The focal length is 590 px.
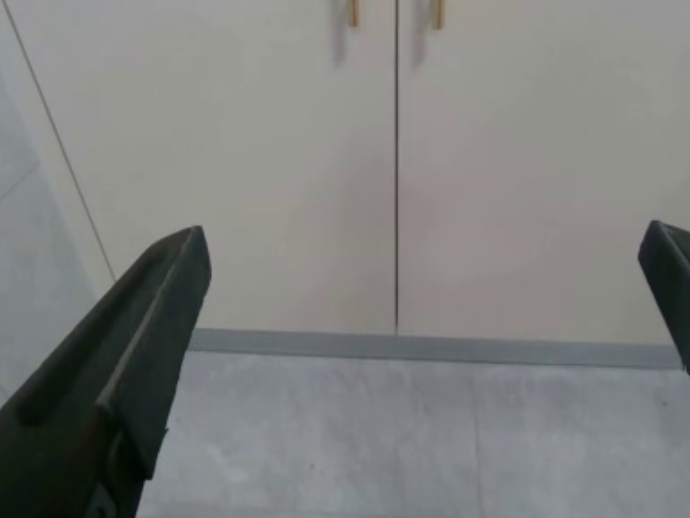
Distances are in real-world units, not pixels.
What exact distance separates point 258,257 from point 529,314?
1.326 ft

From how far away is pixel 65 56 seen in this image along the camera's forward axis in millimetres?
662

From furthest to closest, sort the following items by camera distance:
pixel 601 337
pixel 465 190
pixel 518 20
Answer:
pixel 601 337 → pixel 465 190 → pixel 518 20

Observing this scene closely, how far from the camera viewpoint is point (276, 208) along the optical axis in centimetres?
77.1

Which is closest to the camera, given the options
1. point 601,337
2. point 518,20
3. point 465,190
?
point 518,20

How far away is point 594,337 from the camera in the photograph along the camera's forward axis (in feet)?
2.861

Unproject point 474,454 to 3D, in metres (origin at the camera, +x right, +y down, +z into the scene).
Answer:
(0.200, 0.301, 0.884)

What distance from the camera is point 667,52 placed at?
577 millimetres

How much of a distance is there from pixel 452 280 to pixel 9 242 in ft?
1.835

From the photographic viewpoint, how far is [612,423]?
896 mm

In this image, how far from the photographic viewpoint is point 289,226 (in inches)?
31.01

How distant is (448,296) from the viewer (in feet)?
2.777

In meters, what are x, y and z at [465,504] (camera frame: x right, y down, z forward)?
(0.174, 0.354, 0.824)

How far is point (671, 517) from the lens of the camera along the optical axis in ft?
2.564

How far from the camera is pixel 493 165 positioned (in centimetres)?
68.9

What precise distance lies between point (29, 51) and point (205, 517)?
2.113ft

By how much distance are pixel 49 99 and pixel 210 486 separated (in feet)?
1.892

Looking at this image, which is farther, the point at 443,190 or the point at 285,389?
the point at 285,389

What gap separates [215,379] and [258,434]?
0.478 ft

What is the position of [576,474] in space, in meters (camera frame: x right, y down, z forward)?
(0.345, 0.321, 0.842)

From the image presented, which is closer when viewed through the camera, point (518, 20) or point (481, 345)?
point (518, 20)

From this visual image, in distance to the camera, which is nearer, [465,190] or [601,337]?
[465,190]

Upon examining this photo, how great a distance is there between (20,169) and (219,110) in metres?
0.254
